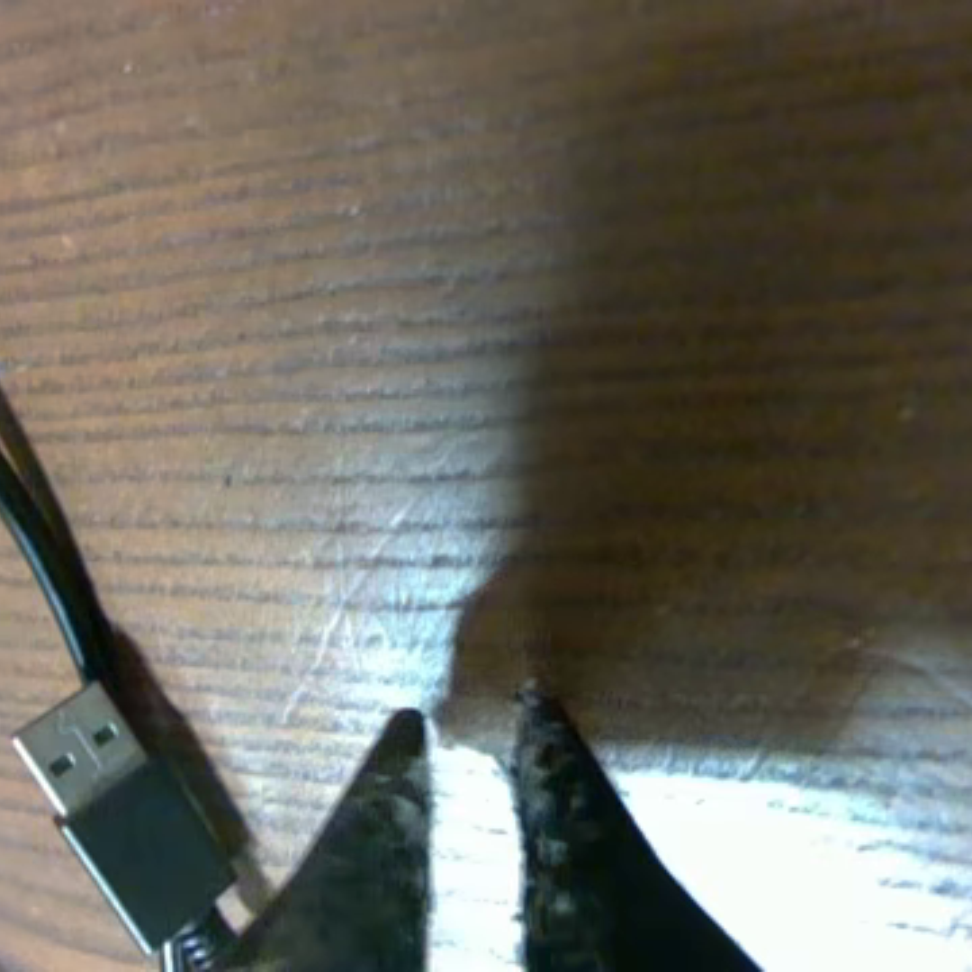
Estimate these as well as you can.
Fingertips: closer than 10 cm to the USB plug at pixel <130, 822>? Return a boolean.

true

